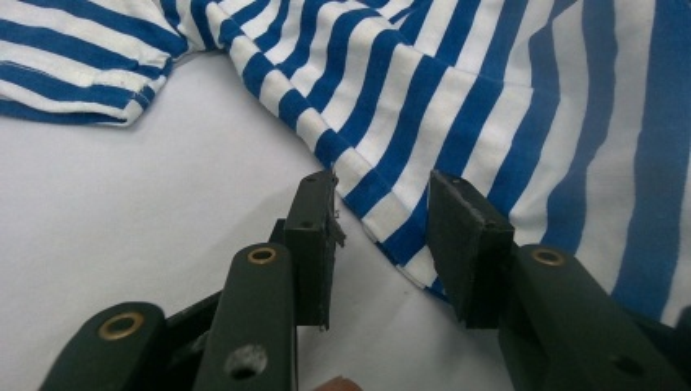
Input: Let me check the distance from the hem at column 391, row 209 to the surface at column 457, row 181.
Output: 1.9 cm.
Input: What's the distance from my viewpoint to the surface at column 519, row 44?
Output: 14.2 cm.
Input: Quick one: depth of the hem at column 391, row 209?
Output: 9.8 cm.
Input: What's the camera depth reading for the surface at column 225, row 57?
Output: 14.4 cm.
